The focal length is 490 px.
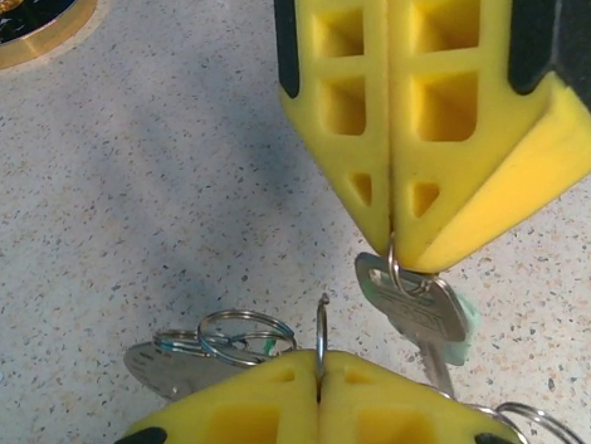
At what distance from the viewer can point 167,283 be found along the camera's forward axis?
0.278m

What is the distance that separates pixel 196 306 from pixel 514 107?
8.98 inches

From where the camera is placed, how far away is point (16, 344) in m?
0.272

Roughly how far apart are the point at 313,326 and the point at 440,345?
154mm

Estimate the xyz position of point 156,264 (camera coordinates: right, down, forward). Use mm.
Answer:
(-80, 24, 286)

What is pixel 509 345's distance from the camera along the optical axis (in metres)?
0.228

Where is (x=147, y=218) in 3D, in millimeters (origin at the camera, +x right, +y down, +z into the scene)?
(-91, -3, 307)

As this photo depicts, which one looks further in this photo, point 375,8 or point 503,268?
point 503,268

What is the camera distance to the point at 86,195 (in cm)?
32.7

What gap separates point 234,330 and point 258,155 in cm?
12.2

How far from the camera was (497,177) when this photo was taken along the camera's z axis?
69 mm

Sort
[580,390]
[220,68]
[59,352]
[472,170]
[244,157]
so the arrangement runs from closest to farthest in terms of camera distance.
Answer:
[472,170] < [580,390] < [59,352] < [244,157] < [220,68]

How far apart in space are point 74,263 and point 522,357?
250 mm

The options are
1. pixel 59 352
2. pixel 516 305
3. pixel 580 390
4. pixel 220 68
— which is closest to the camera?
pixel 580 390

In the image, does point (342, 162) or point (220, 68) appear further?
point (220, 68)

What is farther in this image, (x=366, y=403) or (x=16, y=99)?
(x=16, y=99)

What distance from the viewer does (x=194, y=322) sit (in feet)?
0.859

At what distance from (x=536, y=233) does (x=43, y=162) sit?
1.073 feet

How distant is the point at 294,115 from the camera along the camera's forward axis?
0.299 ft

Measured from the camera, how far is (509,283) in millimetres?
244

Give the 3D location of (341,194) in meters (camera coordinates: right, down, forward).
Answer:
(0.008, -0.005, 0.087)

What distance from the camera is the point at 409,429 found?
73mm

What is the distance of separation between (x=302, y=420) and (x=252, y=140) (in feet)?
0.914
